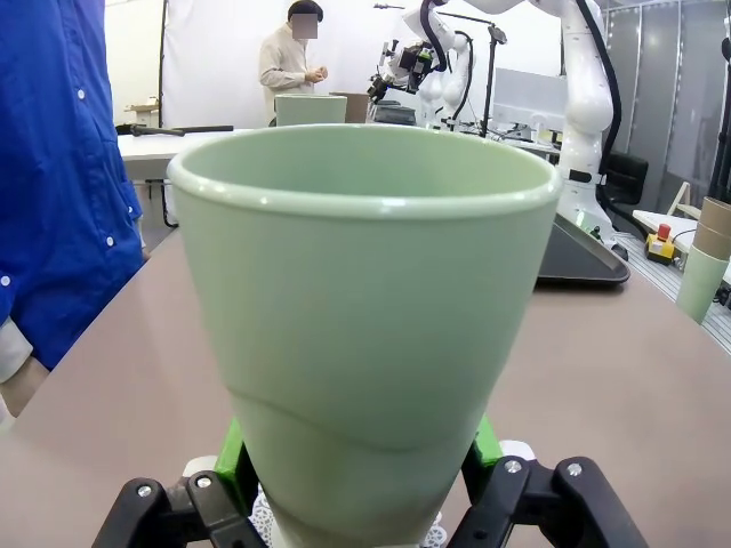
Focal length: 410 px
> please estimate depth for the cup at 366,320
6 cm
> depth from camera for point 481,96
238 cm
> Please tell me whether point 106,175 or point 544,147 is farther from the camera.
point 544,147
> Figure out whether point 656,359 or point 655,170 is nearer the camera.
point 656,359
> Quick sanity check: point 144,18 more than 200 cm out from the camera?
yes
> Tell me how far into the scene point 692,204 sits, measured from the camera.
251 cm
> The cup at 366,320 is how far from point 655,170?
397 cm
